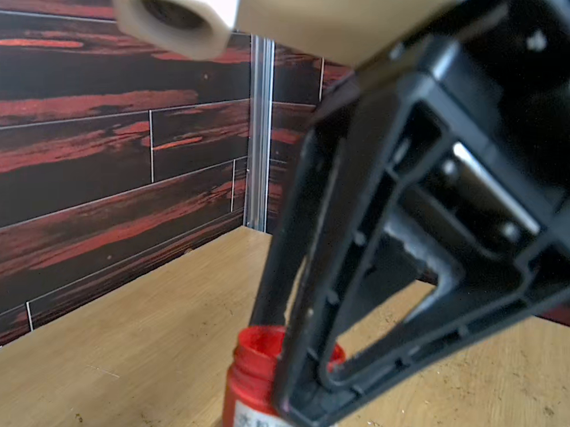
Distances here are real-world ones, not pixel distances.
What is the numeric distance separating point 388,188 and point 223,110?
26.45 inches

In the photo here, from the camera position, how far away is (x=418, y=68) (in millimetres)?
95

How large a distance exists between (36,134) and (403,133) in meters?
0.473

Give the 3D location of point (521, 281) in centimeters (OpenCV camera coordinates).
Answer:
(5.7, 1.6, 10.4)

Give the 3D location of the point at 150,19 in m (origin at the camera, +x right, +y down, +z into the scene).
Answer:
(-0.036, -0.048, 0.101)

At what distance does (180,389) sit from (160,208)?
1.039 feet

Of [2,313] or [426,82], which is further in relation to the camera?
[2,313]

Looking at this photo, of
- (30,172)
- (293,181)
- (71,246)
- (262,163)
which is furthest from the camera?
(262,163)

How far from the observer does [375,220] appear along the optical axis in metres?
0.102

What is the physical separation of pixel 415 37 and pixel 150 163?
0.550 meters

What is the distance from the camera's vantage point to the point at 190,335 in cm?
50.1

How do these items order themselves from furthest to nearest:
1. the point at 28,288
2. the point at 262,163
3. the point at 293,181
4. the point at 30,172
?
the point at 262,163 → the point at 28,288 → the point at 30,172 → the point at 293,181

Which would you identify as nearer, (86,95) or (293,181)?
(293,181)

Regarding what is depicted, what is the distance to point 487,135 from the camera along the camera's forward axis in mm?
95

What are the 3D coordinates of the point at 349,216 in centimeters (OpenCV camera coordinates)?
(1.5, 0.1, 9.9)

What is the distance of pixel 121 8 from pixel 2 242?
451 mm

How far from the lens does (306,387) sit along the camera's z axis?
104 mm

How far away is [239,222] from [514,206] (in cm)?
78.2

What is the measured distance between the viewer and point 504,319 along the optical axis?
10.9 centimetres

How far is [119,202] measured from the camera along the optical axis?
22.17 inches

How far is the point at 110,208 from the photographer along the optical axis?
55.2 cm

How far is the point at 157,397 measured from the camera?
1.307ft

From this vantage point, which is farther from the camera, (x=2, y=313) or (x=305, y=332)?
(x=2, y=313)
